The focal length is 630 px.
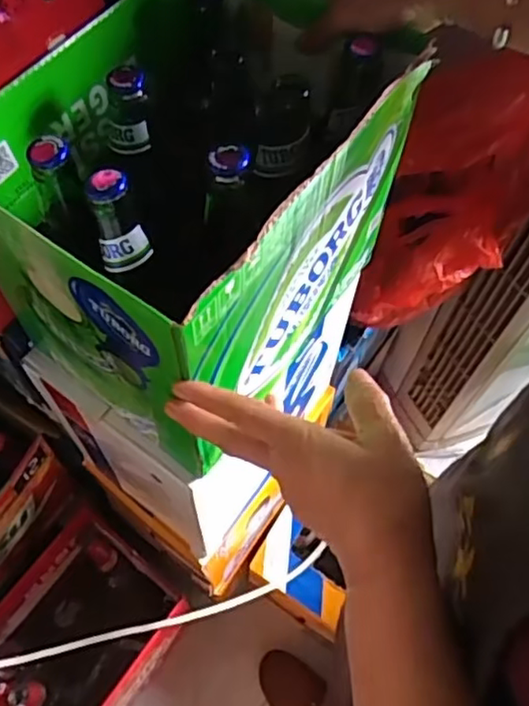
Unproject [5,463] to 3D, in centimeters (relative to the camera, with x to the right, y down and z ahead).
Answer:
(-37.3, 15.3, 89.4)

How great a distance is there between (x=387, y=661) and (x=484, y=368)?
2.481ft

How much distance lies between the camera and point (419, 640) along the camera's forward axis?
0.300 m

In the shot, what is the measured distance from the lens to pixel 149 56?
468 millimetres

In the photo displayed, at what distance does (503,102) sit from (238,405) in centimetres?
42.9

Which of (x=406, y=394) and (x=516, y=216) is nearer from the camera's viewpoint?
(x=516, y=216)

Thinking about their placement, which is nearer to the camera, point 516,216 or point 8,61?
point 8,61

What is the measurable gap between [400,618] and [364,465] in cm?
6.9

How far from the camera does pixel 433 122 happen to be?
0.650 m

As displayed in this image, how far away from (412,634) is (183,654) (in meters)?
0.932

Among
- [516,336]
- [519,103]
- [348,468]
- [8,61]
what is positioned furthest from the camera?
[516,336]

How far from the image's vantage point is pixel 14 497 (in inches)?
31.16

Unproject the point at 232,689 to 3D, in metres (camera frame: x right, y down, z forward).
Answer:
(-0.061, 0.546, 1.127)

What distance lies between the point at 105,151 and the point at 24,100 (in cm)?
9.8

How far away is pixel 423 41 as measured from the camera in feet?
1.422

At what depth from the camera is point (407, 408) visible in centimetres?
133.9

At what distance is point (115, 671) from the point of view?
3.706 ft

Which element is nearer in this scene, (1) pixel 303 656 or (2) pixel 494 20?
(2) pixel 494 20

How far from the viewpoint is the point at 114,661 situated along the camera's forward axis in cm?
113.4

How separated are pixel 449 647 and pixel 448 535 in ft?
0.215

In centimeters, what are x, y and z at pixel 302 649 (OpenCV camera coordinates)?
(5.7, 49.5, 116.7)

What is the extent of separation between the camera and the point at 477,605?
0.285 metres

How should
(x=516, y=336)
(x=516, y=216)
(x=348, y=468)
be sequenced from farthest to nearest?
(x=516, y=336), (x=516, y=216), (x=348, y=468)
